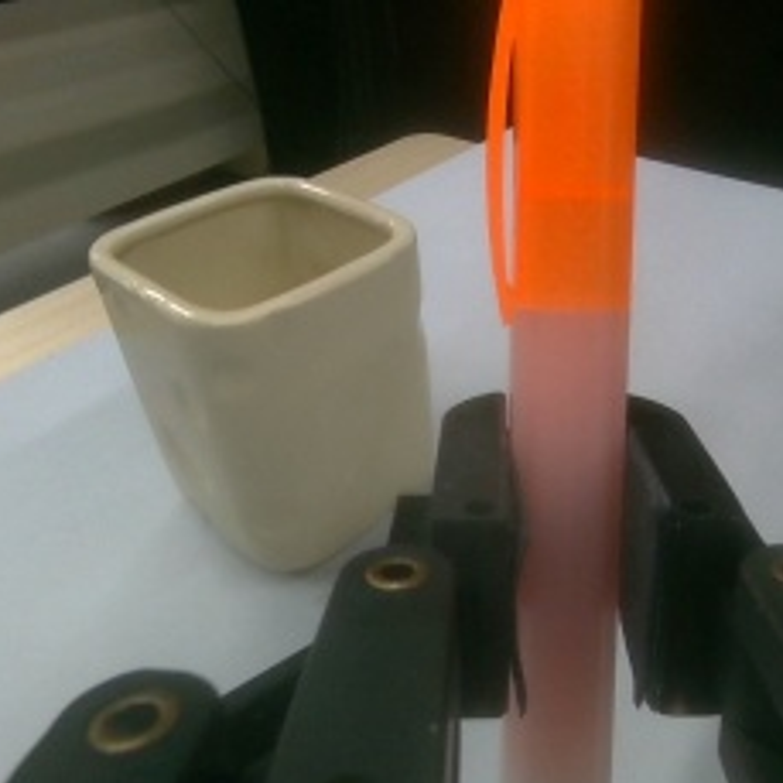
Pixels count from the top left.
Give your best guess for how wide the cup is. -> Around 9.3 cm
